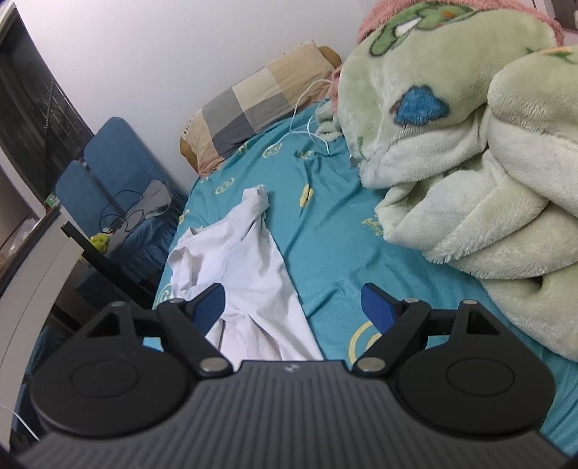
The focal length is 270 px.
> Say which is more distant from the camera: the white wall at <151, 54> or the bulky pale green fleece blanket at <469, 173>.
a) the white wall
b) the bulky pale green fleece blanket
a
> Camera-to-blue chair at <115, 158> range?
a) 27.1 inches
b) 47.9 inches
b
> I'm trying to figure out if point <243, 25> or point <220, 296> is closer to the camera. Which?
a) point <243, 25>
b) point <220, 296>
b
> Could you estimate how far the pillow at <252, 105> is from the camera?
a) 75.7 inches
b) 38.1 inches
b
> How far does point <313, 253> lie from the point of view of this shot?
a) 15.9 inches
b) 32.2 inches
a
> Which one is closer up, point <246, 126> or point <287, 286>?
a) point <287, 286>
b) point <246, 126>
a
